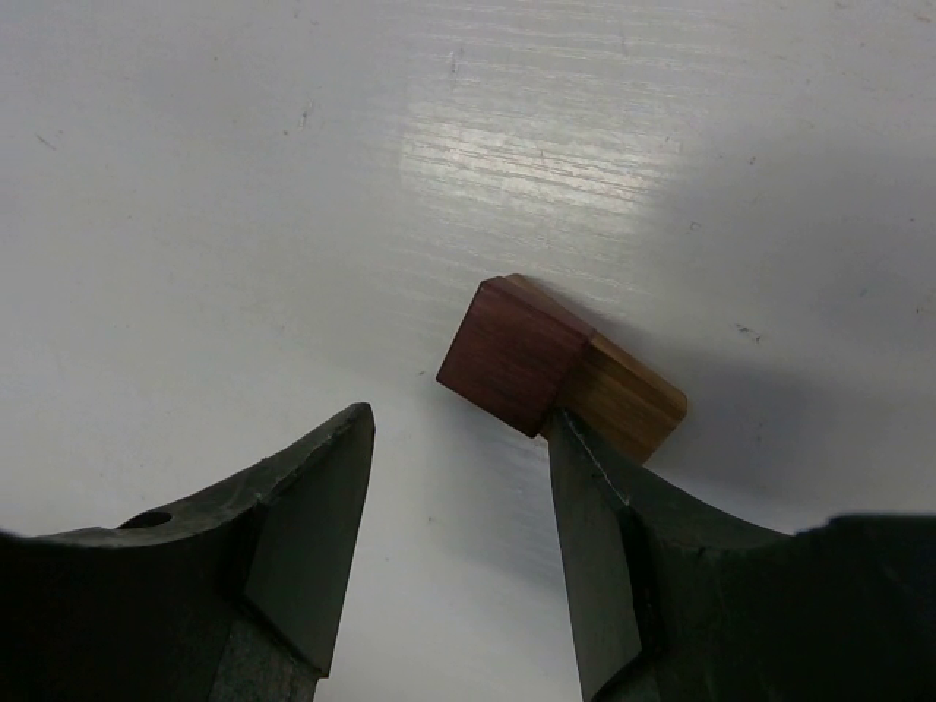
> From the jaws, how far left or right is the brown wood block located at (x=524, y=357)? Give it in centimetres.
1.6cm to the right
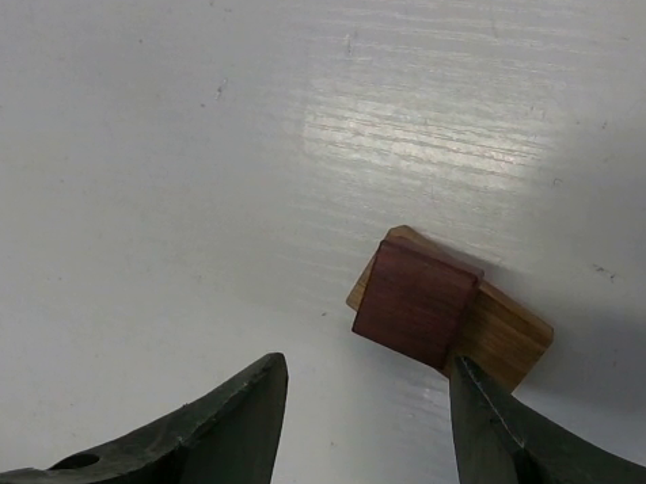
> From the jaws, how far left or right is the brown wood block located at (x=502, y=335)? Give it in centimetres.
4.1cm to the right
